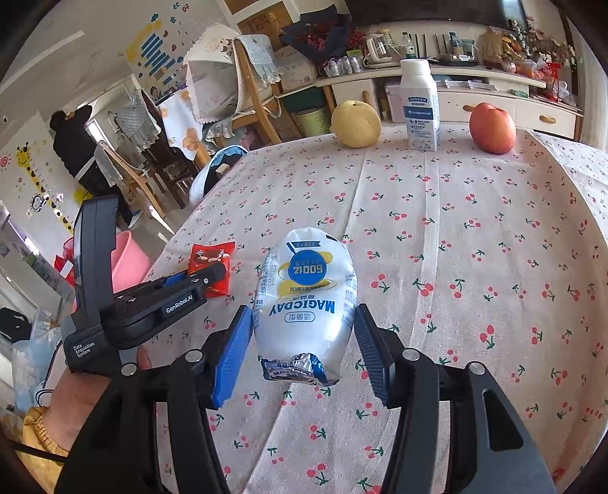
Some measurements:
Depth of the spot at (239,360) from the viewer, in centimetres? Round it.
9 centimetres
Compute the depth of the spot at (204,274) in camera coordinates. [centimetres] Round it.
21 centimetres
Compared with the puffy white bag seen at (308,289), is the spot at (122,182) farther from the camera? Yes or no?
Yes
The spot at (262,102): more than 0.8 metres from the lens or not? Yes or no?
Yes
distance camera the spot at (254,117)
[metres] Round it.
1.23 metres
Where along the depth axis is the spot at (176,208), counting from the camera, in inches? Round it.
69 inches
